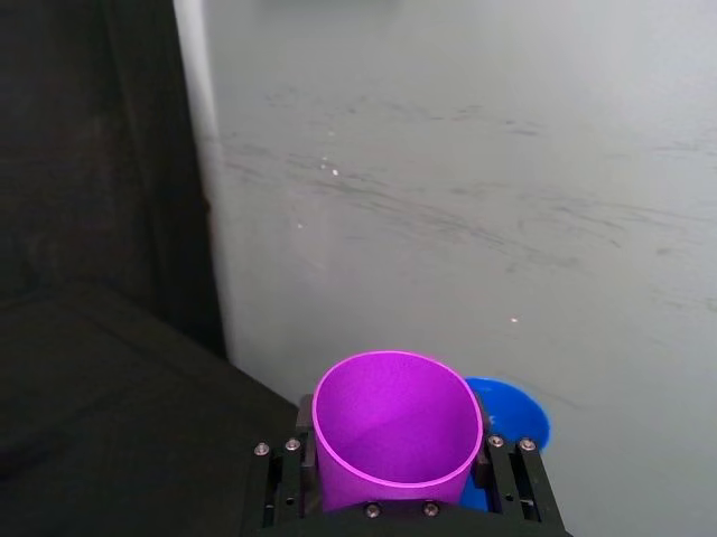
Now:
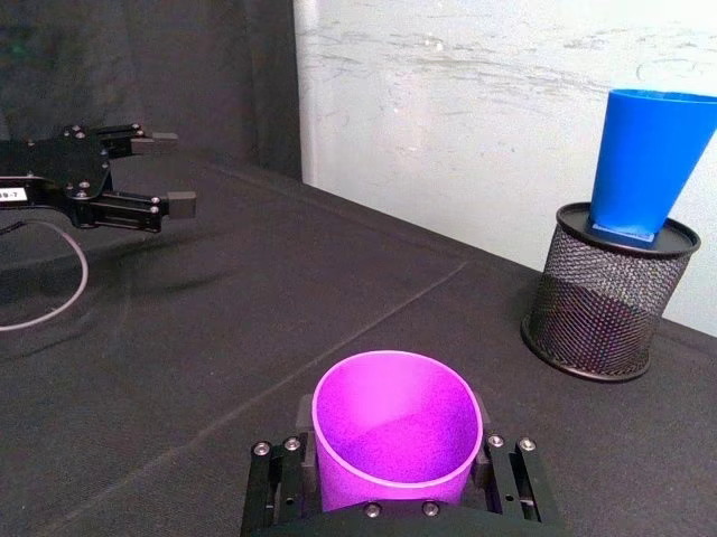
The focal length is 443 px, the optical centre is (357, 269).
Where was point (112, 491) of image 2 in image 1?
out of view
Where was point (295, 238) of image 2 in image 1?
[153, 452]
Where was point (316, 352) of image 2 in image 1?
out of view
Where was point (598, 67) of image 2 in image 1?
[485, 216]
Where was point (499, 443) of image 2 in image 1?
on the gripper
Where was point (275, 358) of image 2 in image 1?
out of view
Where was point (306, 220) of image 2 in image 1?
[175, 414]
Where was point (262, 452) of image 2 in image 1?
on the gripper
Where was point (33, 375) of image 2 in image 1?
out of view
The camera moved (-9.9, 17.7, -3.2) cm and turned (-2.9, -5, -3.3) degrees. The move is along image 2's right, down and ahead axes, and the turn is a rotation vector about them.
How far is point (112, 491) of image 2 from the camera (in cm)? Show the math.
Same point in image 1: out of view, so can't triangulate
Estimated depth ≈ 21.2 cm
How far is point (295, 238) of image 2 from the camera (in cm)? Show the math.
Same point in image 1: (153, 452)
Lens distortion: small
Corrected for the turn = (153, 452) rotated by (2.9, 5, 3.3) degrees = (192, 410)
Shift in y = 410 − 238 = 172 px
Pixels from centre = 410 − 269 = 141 px
Depth = (focal length × move down − pixels from centre × move ahead) / shift = (443 × 17.7 − 141 × (-3.2)) / 172 = (7841.1 − (-451.2)) / 172 = 8292.3 / 172 = 48.2 cm
